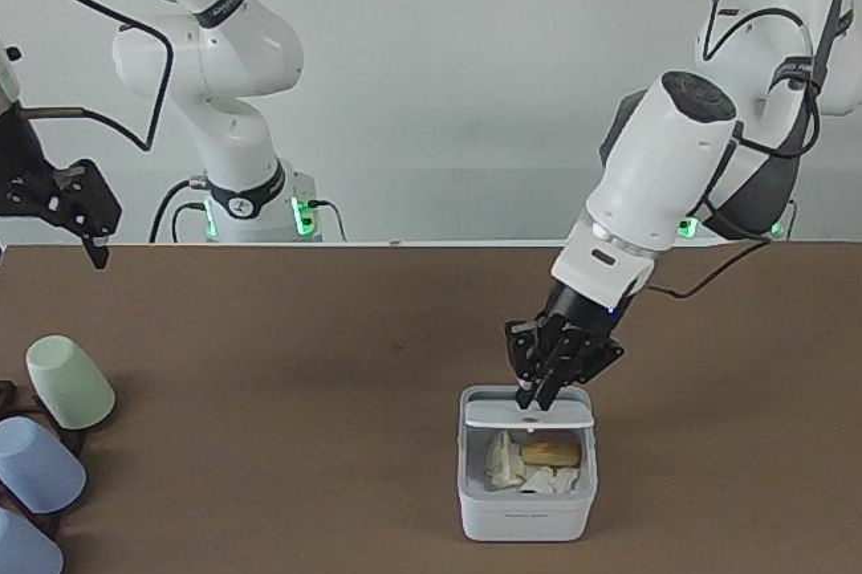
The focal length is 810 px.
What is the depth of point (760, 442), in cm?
104.1
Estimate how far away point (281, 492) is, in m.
0.987
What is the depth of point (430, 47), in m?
1.659
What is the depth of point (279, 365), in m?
1.100
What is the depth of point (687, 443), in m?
1.040
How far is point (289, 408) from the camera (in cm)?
105.6
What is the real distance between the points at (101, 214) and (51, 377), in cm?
37.1
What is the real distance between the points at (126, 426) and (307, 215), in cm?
52.1
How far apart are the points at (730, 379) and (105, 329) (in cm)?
86.2
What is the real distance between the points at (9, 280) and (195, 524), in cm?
52.4
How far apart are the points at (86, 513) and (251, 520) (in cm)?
19.4
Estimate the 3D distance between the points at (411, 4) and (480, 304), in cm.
77.8
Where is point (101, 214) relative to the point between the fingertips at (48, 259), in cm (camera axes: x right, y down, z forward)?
7.5, -2.7, -5.6
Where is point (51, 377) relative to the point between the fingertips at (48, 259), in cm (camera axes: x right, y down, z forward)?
-12.6, 9.7, 22.9
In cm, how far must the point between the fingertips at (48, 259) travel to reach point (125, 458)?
35.3
